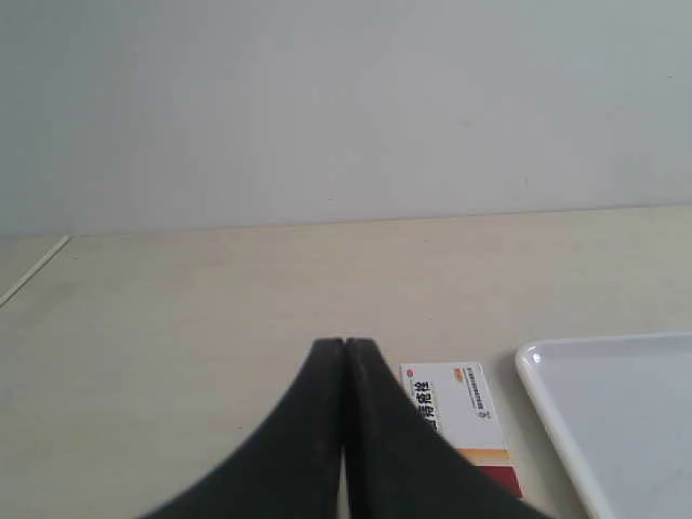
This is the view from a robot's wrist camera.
[INFO] sensor-to-spot at pixel x=16, y=79 distance: 59.4 cm.
[INFO] medicine box in view: Yes.
[INFO] camera depth of the spot at pixel x=131, y=48: 57.6 cm.
